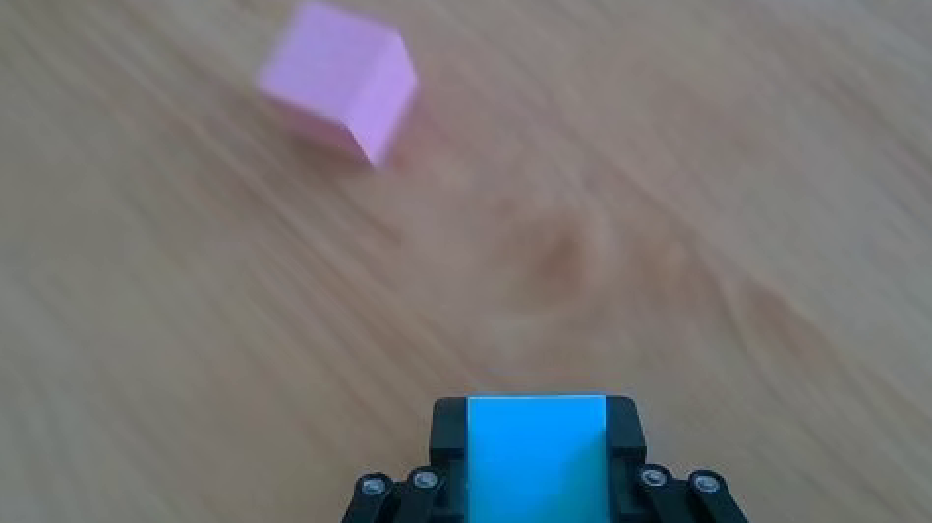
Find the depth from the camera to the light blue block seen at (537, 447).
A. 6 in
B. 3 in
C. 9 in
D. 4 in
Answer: A
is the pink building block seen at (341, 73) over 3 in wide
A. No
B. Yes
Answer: A
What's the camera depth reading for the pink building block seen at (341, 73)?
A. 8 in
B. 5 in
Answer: A
